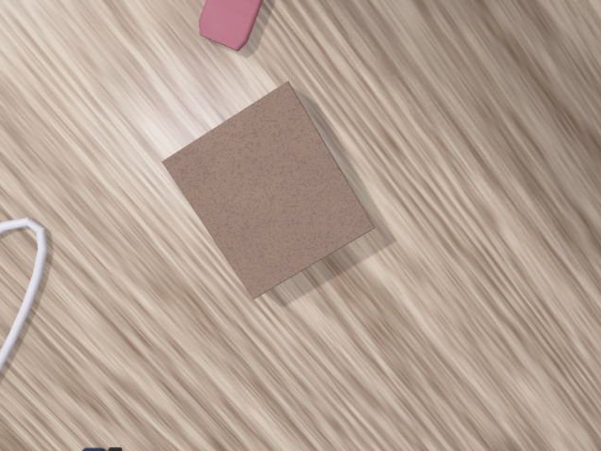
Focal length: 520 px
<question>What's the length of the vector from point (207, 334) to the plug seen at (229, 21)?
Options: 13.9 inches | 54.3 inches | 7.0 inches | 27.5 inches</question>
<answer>7.0 inches</answer>
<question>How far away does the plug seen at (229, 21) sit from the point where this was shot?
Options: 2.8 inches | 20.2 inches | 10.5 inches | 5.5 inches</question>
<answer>10.5 inches</answer>
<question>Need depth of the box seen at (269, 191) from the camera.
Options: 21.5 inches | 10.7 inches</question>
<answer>10.7 inches</answer>
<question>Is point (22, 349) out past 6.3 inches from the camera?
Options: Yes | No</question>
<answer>Yes</answer>
